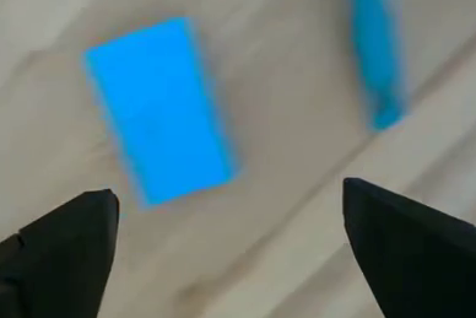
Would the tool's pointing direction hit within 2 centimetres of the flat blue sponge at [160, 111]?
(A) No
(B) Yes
A
